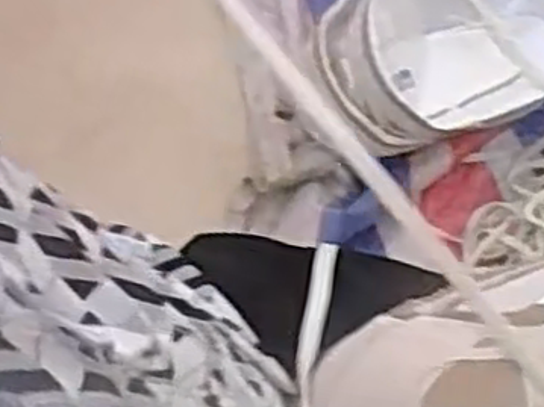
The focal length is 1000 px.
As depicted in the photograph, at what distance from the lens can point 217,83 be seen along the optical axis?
1.06 m

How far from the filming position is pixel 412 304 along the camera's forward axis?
0.46 m

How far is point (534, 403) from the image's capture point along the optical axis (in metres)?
0.41

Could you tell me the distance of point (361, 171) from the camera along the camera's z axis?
2.990 ft

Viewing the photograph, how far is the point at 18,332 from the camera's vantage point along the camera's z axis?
0.28 metres

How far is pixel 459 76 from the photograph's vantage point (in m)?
0.92

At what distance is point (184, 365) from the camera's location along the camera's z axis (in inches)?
13.84

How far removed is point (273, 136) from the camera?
3.119 ft

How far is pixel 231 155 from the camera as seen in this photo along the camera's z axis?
3.392ft
